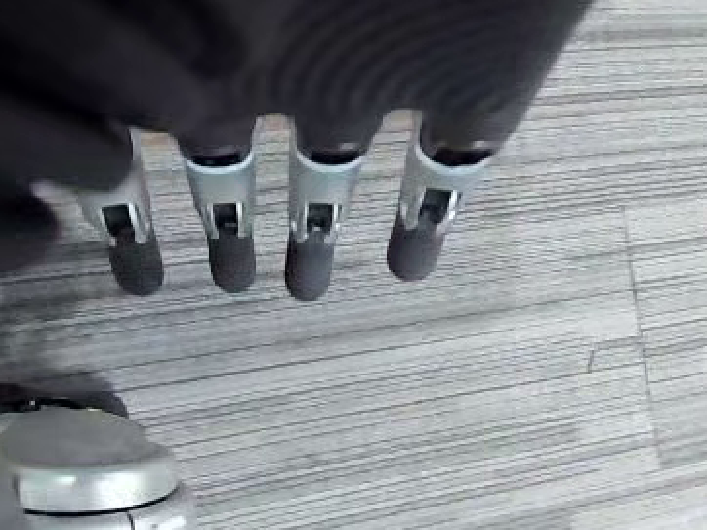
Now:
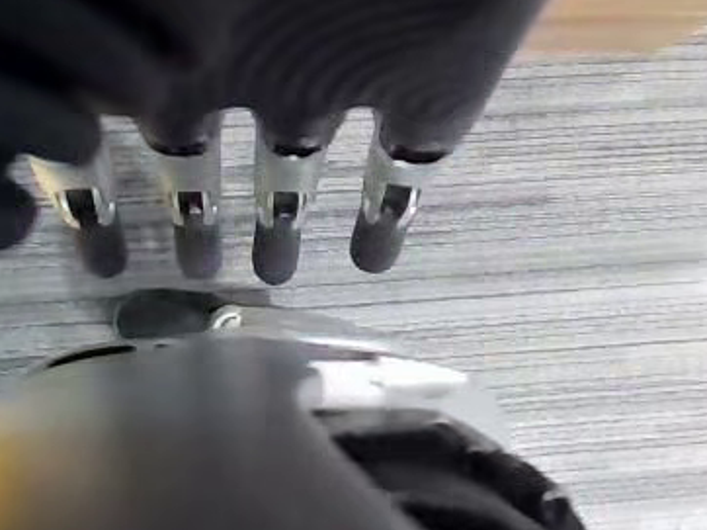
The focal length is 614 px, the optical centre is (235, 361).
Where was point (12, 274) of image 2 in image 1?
out of view
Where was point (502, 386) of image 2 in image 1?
[344, 448]
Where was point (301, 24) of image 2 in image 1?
on the gripper
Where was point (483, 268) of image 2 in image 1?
[310, 333]
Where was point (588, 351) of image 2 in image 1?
[421, 405]
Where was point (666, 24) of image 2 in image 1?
hidden
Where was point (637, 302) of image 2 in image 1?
[459, 353]
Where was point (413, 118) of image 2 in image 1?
on the gripper
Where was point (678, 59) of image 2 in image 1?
hidden
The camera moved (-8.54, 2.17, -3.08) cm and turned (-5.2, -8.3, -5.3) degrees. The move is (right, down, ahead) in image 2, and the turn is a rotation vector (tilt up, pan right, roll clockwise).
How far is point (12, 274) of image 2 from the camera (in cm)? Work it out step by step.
In image 1: out of view, so can't triangulate
Depth by eye ≈ 63.0 cm
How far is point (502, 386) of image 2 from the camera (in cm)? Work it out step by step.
In image 1: (344, 448)
Lens distortion: small
Corrected for the turn = (344, 448) rotated by (5.2, 8.3, 5.3) degrees = (431, 408)
Shift in x = 431 - 502 = -71 px
Pixels from centre = 431 - 235 = 196 px
Depth = (focal length * move right - pixels from centre * move ahead) / shift = (614 * (-8.54) - 196 * (-3.08)) / (-71) = (-5243.56 - (-603.68)) / (-71) = -4639.88 / (-71) = 65.4 cm
